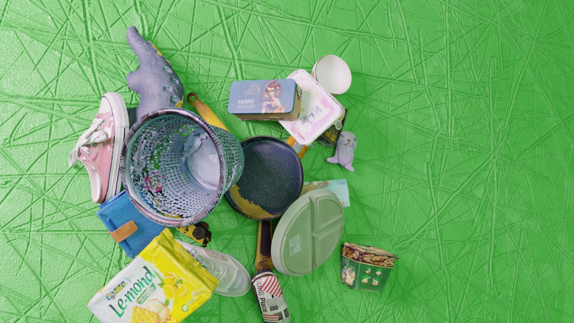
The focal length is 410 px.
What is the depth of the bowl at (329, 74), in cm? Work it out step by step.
Edge pixels: (318, 58), (348, 88)
True span across the line of sight ≈ 11.6 cm
Span in the image = √((348 − 318)² + (88 − 58)²) = 42 px
Distance = focal length × true span ÷ span in the image = 410 × 11.6 ÷ 42 = 113.2 cm
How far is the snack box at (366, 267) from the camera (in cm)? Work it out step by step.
Edge pixels: (342, 247), (399, 258)
True span across the line of sight ≈ 14.9 cm
Span in the image = √((399 − 342)² + (258 − 247)²) = 58 px
Distance = focal length × true span ÷ span in the image = 410 × 14.9 ÷ 58 = 105.3 cm
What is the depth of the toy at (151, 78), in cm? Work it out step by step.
Edge pixels: (132, 25), (156, 110)
True span across the line of sight ≈ 19.5 cm
Span in the image = √((156 − 132)² + (110 − 25)²) = 88 px
Distance = focal length × true span ÷ span in the image = 410 × 19.5 ÷ 88 = 90.9 cm
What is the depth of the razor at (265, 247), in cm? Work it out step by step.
Edge pixels: (262, 220), (264, 272)
True span across the line of sight ≈ 12.3 cm
Span in the image = √((264 − 262)² + (272 − 220)²) = 52 px
Distance = focal length × true span ÷ span in the image = 410 × 12.3 ÷ 52 = 97.0 cm
